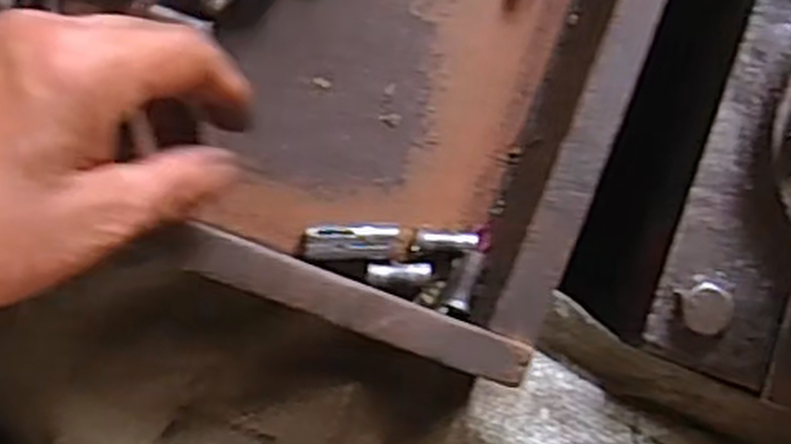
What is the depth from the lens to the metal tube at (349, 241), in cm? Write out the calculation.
Edge pixels: (300, 240), (400, 240)
Actual size across the view ≈ 4.0 cm
Apparent size = 400 - 300 = 100 px
Focal length ≈ 930 px
Distance from the camera = focal length * actual size / apparent size = 930 * 4.0 / 100 = 37.2 cm
